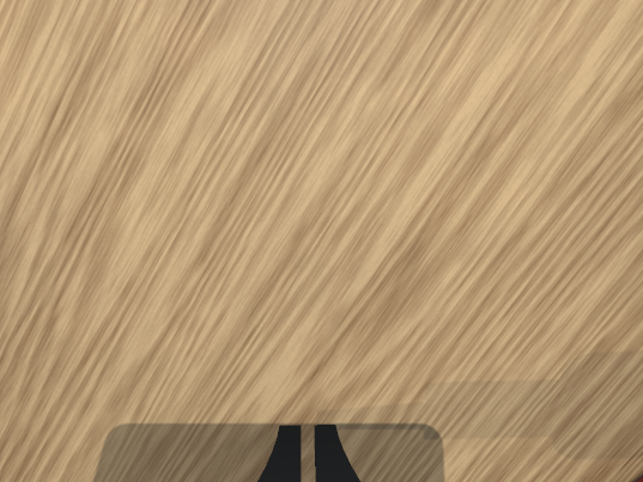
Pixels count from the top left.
- left or right from the jaws to the spot at pixel x=122, y=464: Left.
- left or right from the jaws to the spot at pixel x=599, y=311: Right.
- TCP vertical move in camera frame for the spot at pixel x=599, y=311: Up.
- the spot at pixel x=122, y=464 along-axis offset from the fingertips: 0.006 m.
- remaining TCP advance to the spot at pixel x=599, y=311: 0.006 m.
